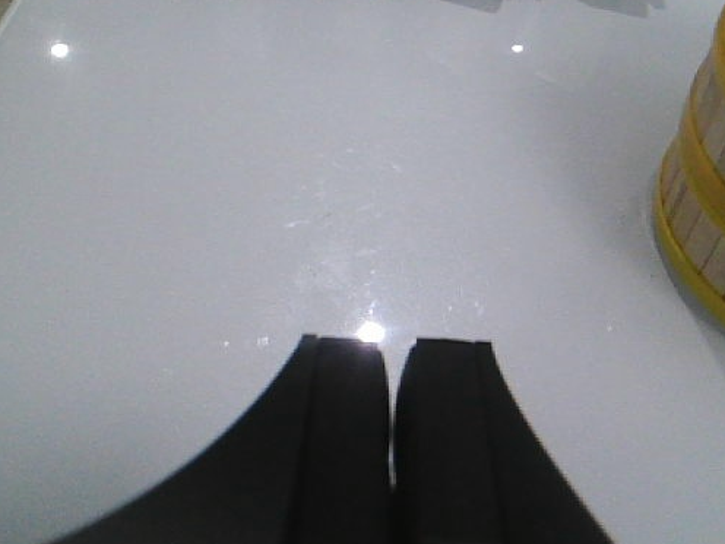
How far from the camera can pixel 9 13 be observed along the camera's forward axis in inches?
23.18

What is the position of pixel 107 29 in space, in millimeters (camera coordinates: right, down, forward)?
(-202, -193, 573)

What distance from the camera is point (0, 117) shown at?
1.686 feet

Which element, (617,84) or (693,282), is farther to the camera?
(617,84)

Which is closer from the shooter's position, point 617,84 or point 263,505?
point 263,505

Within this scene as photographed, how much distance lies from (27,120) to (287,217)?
210 millimetres

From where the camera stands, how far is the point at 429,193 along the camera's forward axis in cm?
46.0

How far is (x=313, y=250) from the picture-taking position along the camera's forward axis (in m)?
0.436

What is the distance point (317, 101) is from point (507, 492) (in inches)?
18.17

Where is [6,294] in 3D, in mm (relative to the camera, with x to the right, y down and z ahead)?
(-203, 12, 423)

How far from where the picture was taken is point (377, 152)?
0.484 meters

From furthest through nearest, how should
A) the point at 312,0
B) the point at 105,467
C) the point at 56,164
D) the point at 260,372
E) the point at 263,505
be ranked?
the point at 312,0
the point at 56,164
the point at 260,372
the point at 105,467
the point at 263,505

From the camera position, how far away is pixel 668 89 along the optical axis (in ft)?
1.678

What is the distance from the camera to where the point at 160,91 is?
52.6 centimetres

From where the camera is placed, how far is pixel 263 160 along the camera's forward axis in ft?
1.581

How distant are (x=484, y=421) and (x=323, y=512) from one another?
0.027 metres

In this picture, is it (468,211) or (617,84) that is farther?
(617,84)

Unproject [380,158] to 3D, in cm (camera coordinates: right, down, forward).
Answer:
(1.2, -7.7, 48.0)

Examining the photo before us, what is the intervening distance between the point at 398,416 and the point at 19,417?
1.082 feet

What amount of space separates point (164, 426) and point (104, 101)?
10.40 inches

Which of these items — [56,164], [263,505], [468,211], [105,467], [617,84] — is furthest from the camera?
[617,84]

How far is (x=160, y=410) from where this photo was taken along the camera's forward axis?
0.377 meters

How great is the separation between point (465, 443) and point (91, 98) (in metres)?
0.503
